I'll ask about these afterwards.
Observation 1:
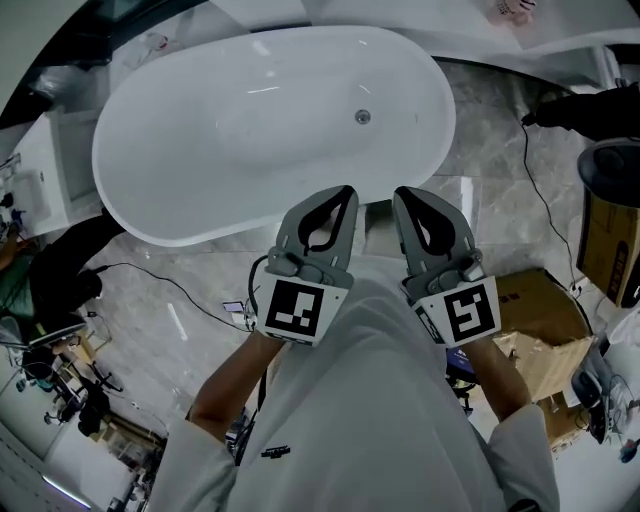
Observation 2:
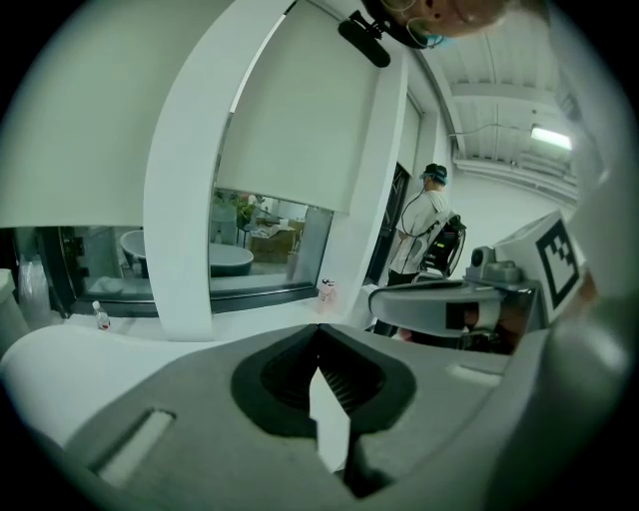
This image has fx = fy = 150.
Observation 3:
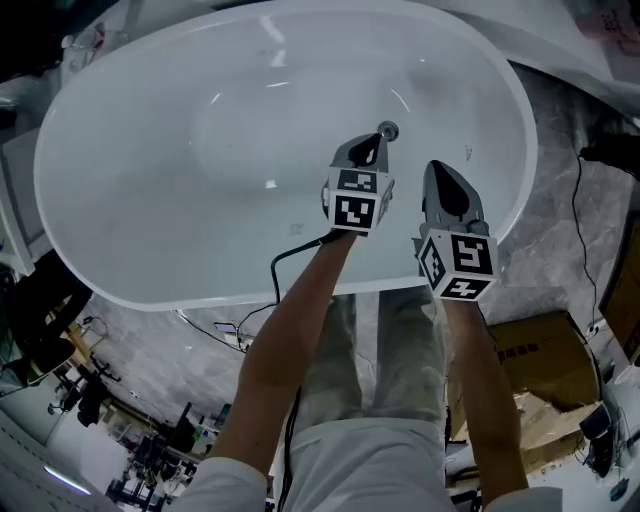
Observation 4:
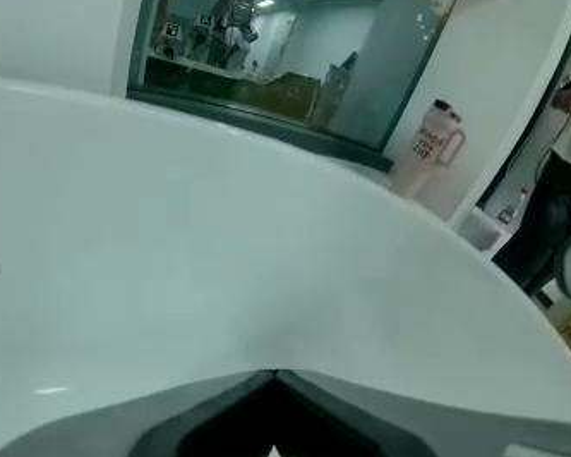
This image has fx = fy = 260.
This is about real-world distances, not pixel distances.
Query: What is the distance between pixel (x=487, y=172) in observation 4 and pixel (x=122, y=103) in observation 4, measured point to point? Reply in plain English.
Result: Approximately 82.2 centimetres.
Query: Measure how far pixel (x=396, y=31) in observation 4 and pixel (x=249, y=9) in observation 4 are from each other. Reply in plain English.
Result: I'd say 47.0 centimetres.
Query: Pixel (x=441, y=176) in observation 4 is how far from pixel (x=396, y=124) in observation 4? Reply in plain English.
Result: Around 29.0 centimetres.
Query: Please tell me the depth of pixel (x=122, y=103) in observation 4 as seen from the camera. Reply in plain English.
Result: 22.7 centimetres, roughly.
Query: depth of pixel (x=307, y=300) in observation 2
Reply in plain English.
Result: About 117.5 centimetres from the camera.
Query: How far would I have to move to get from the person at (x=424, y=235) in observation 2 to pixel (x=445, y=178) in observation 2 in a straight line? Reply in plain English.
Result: The distance is about 59.3 centimetres.
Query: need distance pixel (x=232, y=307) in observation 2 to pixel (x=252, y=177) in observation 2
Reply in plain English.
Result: The distance is about 77.1 centimetres.
